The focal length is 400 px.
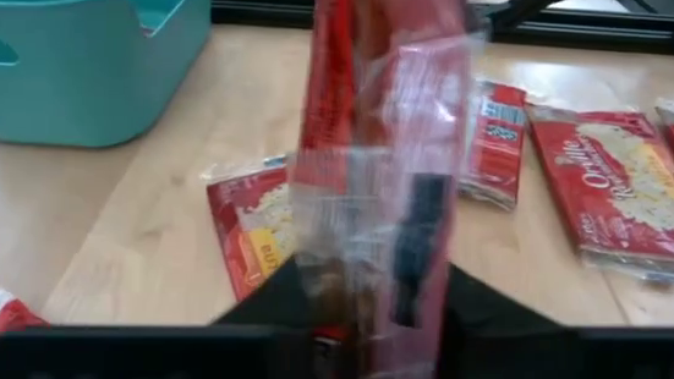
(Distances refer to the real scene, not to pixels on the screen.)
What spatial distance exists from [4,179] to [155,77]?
13.1 centimetres

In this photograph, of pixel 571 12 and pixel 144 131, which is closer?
pixel 144 131

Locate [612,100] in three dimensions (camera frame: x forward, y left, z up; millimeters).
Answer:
(399, -273, 88)

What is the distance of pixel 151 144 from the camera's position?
1.026 ft

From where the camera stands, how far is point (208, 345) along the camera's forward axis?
0.114ft

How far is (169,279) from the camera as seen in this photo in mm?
233

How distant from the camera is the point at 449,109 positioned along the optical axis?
65 millimetres

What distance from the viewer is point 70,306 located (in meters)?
0.217

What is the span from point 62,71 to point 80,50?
0.065 feet

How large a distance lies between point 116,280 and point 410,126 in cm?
22.7

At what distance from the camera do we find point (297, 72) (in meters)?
0.402

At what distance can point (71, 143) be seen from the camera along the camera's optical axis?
0.292 metres

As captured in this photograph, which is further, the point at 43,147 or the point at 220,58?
the point at 220,58

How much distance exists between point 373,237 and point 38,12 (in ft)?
0.820

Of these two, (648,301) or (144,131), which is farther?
(144,131)

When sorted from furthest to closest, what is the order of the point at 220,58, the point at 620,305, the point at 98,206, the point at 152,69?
the point at 220,58
the point at 152,69
the point at 98,206
the point at 620,305

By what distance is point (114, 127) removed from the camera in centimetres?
29.0

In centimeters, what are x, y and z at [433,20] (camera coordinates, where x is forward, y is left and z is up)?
(6.6, -1.6, 2.8)

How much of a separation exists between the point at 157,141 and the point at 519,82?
0.356m

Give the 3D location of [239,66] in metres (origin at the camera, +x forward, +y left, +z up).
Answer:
(0.403, 0.101, 0.127)

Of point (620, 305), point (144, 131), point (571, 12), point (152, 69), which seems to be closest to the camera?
point (620, 305)

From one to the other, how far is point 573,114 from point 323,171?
1.193ft

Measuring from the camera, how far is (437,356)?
66 mm
